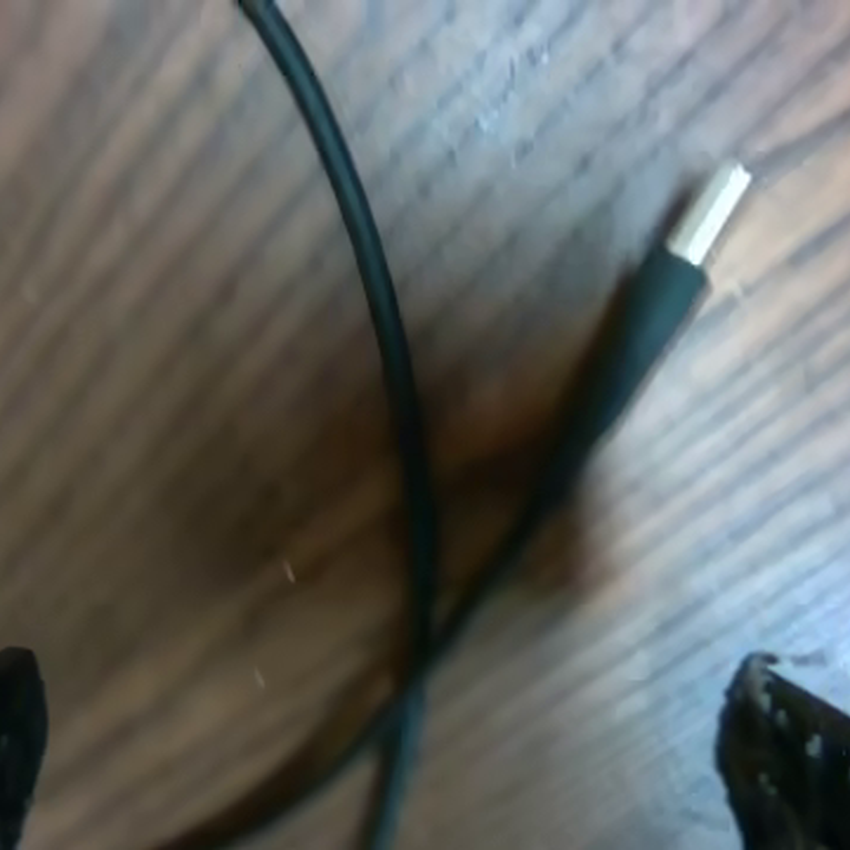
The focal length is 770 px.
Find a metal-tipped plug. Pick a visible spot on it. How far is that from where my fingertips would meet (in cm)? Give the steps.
Where the fingertips would meet: at (384, 697), depth ≈ 9.5 cm
Metal-tipped plug: at (709, 216), depth ≈ 10.7 cm
Ahead = object depth - fingertip depth = 10.7 - 9.5 = 1.2 cm
Right of the fingertips ≈ 4.5 cm
Down from the fingertips ≈ -6.3 cm
Distance = sqrt(ahead^2 + right^2 + down^2) = sqrt(1.2^2 + 4.5^2 + (-6.3)^2) = 7.8 cm
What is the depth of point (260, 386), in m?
0.12
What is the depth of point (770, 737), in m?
0.08
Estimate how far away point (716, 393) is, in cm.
11.2
